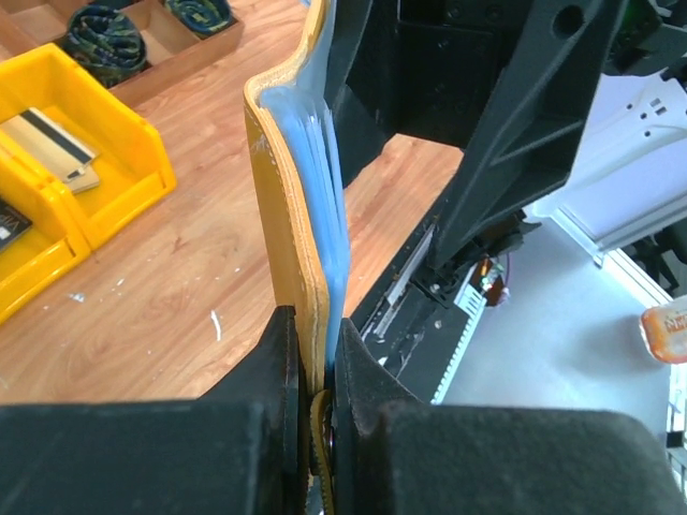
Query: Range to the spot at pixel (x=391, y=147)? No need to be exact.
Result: Approximately 75 centimeters.
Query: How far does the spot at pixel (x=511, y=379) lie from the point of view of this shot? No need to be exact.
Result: Approximately 65 centimeters.
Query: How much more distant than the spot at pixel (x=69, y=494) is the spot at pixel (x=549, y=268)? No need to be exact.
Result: Approximately 78 centimeters.
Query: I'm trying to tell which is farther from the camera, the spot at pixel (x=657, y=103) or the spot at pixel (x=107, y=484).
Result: The spot at pixel (x=657, y=103).
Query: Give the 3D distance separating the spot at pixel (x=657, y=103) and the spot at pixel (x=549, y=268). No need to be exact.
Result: Approximately 38 centimeters.
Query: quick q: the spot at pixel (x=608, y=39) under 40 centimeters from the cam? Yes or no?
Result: Yes.
